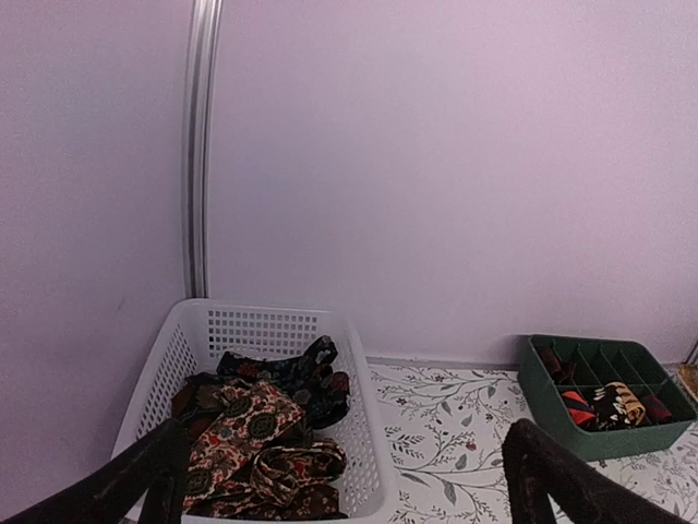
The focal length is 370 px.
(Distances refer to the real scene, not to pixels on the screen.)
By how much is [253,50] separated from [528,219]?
484mm

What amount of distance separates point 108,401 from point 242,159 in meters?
0.367

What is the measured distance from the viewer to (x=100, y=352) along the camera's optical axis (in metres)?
0.326

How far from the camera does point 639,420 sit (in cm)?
41.5

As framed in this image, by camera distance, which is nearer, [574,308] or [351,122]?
[351,122]

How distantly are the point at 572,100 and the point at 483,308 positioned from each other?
374 millimetres

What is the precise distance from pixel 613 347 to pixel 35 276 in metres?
0.870

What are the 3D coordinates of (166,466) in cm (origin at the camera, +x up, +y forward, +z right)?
(-5.5, 7.9, -4.7)

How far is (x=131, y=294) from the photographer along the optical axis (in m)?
0.391

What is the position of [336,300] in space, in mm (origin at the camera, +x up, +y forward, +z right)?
(-72, 601, -15)

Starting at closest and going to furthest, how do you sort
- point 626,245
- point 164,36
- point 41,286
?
point 41,286 → point 164,36 → point 626,245

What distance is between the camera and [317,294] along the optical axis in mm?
596

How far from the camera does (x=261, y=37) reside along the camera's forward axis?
441mm

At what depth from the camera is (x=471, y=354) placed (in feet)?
2.118

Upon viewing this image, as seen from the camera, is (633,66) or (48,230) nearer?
(48,230)

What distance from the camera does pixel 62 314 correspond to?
259mm

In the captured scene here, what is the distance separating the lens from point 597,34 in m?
0.418

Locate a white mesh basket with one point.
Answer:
(365, 431)
